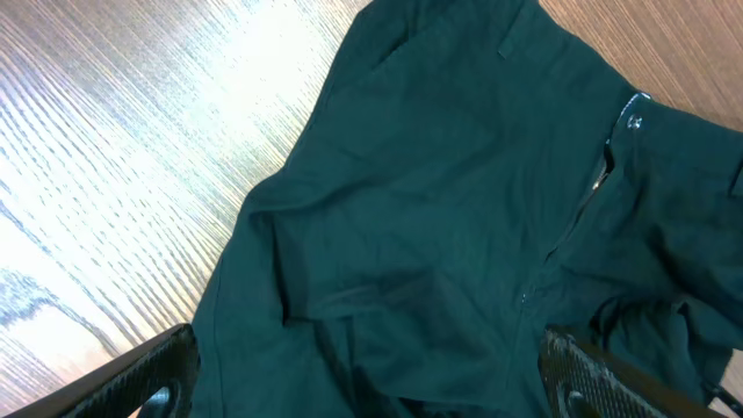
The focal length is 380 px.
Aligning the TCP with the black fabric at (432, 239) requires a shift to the right.
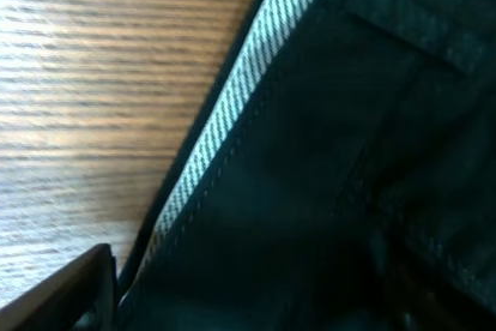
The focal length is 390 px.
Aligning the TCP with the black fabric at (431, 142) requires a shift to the right.
